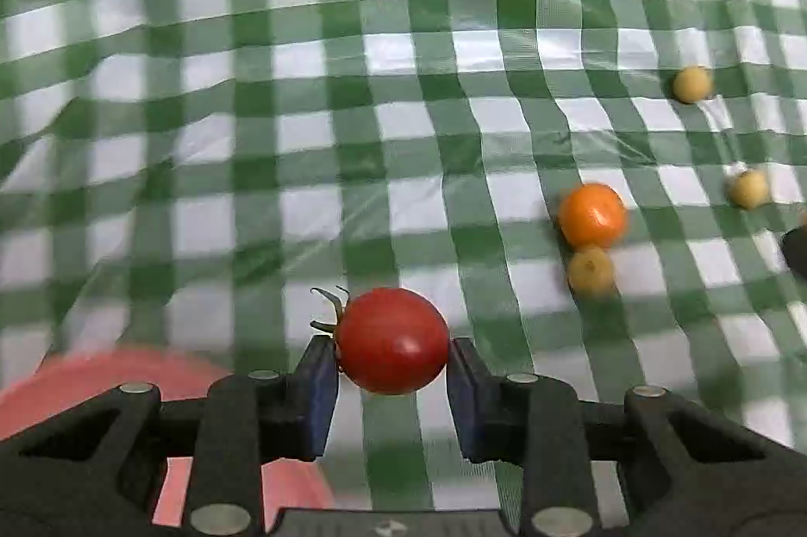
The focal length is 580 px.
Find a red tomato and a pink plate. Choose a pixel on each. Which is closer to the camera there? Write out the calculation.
Red tomato: at (391, 335), depth ≈ 13.3 cm
Pink plate: at (65, 380), depth ≈ 23.5 cm
Compare the depths: 13.3 < 23.5
Closer to the camera: red tomato
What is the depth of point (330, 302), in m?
0.299
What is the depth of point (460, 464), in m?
0.255
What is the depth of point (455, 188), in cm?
33.9
